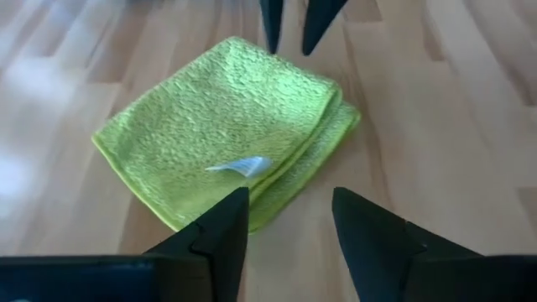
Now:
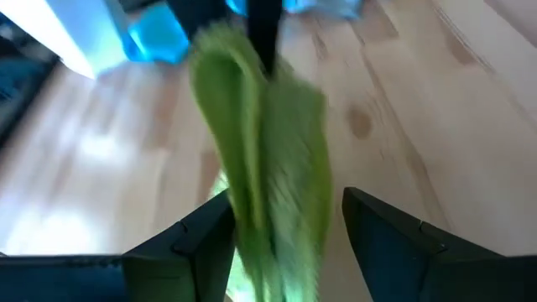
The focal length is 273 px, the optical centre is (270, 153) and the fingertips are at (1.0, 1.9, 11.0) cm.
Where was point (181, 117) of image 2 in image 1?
[143, 55]
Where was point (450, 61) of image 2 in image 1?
[422, 55]
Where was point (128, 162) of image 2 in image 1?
[73, 93]
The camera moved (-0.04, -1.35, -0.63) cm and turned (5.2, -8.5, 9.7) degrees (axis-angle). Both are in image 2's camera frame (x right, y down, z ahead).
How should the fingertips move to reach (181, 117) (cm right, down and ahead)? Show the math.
Same point in image 1: (143, 55)
Lens distortion: small
Corrected for the turn = (143, 55) rotated by (-5.2, 8.5, -9.7) degrees = (180, 104)
Disparity in y = 104 − 117 = -13 px
Pixels from centre = 104 − 153 = -49 px
Depth = (focal length × move down − pixels from centre × move ahead) ÷ disparity = (273 × (-1.35) − (-49) × (-0.63)) ÷ (-13) = (-368.55 − 30.87) ÷ (-13) = -399.42 ÷ (-13) = 30.7 cm
Right of the camera = (x − centre x) × depth ÷ focal length = (181 − 270) × 30.7 ÷ 273 = -10.0 cm
Down from the camera = (y − centre y) × depth ÷ focal length = (117 − 153) × 30.7 ÷ 273 = -4.0 cm
From the fingertips = (right, down, depth) − fingertips = (-10.0, -4.0, 30.7) − (1.0, 1.9, 11.0) = (-11.0, -5.9, 19.7) cm
Between the fingers? no
